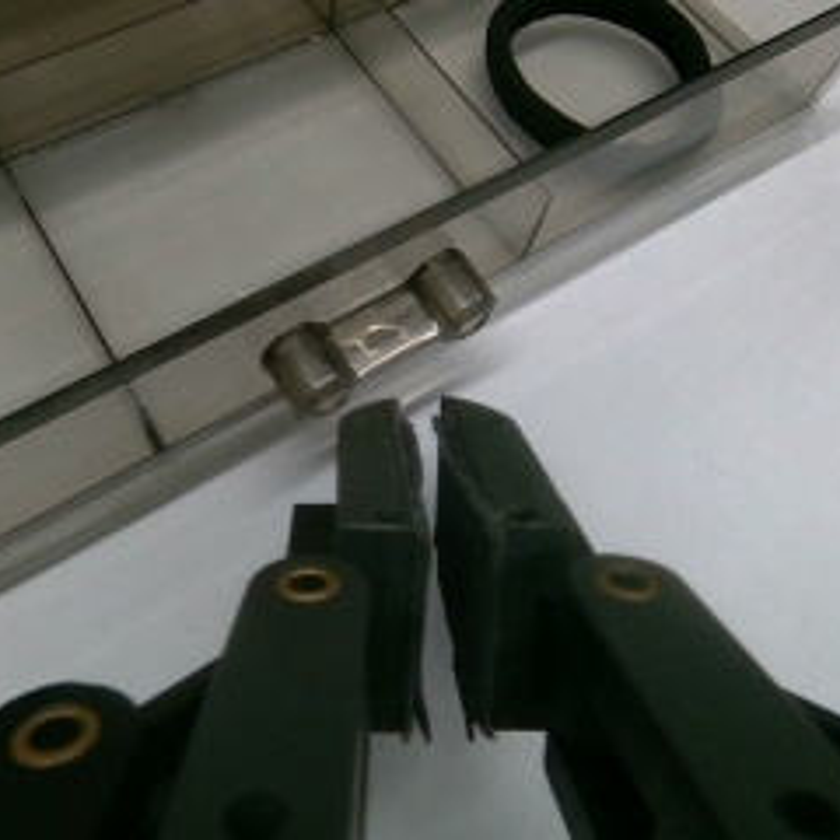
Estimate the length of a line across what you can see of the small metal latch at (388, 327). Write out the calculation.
True size ≈ 3.4 cm
Endpoints: (280, 387), (479, 277)
Apparent size = √((479 − 280)² + (387 − 277)²) = 227 px
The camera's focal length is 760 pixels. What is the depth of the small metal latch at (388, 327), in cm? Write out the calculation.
Depth = focal length × true size ÷ apparent size = 760 × 3.4 ÷ 227 = 11.4 cm
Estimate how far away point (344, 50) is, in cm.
15.9
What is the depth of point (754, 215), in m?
0.145
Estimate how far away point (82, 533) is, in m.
0.116
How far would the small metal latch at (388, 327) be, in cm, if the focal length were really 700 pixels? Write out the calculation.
Depth = focal length × true size ÷ apparent size = 700 × 3.4 ÷ 227 = 10.5 cm
